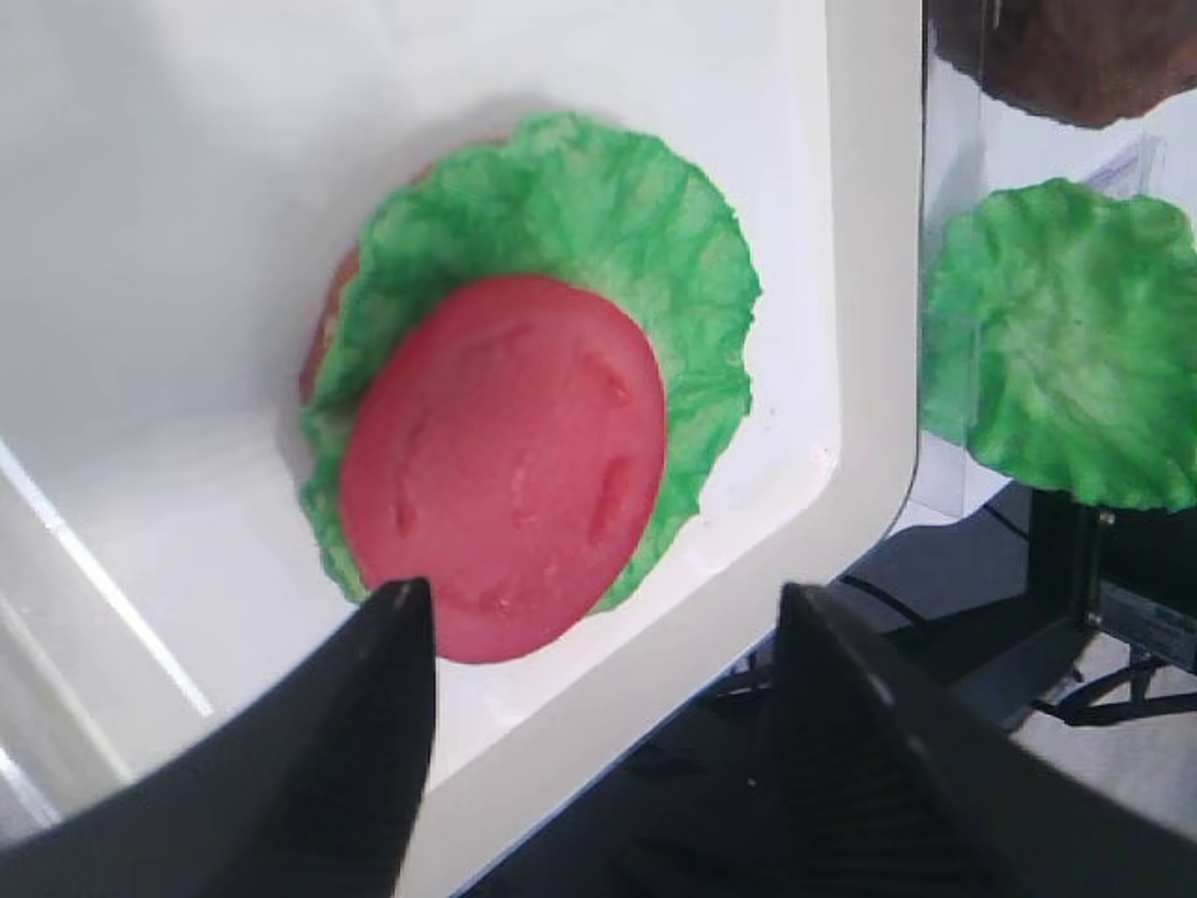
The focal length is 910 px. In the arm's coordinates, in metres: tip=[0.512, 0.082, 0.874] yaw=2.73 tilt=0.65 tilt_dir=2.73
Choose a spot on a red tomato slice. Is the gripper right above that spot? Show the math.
Red tomato slice: at (505, 459)
Spot straight below the gripper: (409, 472)
Error right in the picture ≈ 0.017 m
Error up in the picture ≈ -0.001 m
Picture right, in the arm's axes = (cos(yaw), sin(yaw)) = (cos(2.73), sin(2.73)) = (-0.916, 0.400)
Picture up, in the arm's axes = (-sin(yaw), cos(yaw)) = (-0.400, -0.916)
Move = error right * picture right + error up * picture up = 0.017 * (-0.916, 0.400) + (-0.001) * (-0.400, -0.916) = (-0.015, 0.008) m
Goal = tip + move = (0.512, 0.082) + (-0.015, 0.008) = (0.497, 0.090) m
Length of the move = sqrt((-0.015)^2 + 0.008^2) = 0.017 m
Lined up (within 0.02 m)? 0.017 < 0.02, so yes
